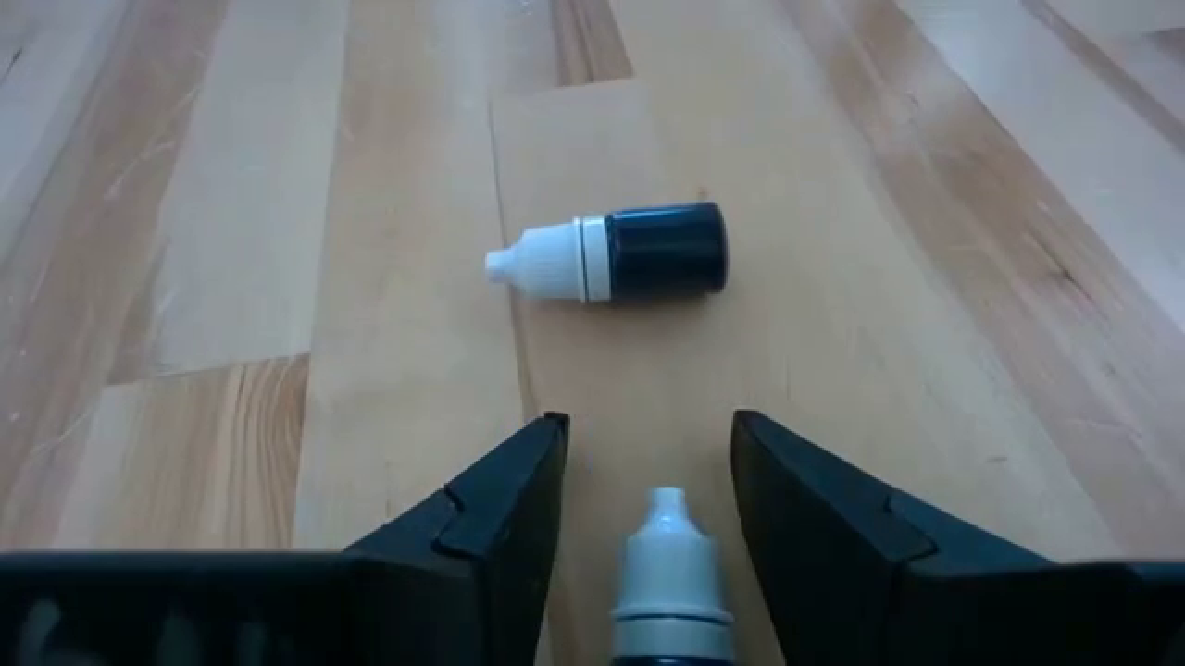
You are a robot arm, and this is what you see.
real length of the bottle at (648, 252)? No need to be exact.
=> Around 0.05 m, longest side.
